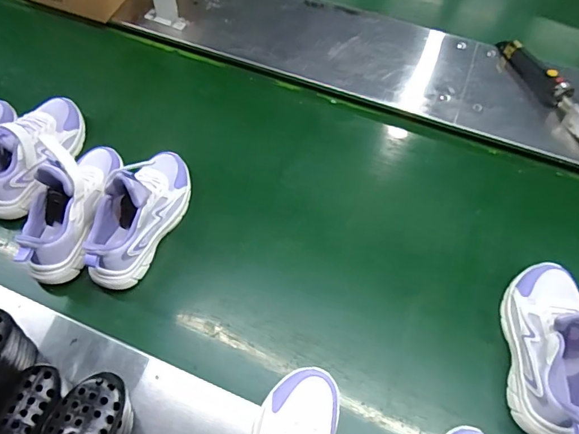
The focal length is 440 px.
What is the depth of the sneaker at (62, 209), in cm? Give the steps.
Opposite edges: (91, 149), (59, 284)
True size parallel to the image plane ~ 20.2 cm
Apparent size = sqrt((91 - 59)**2 + (284 - 149)**2) = 139 px
Distance = focal length * true size / apparent size = 440 * 20.2 / 139 = 63.9 cm
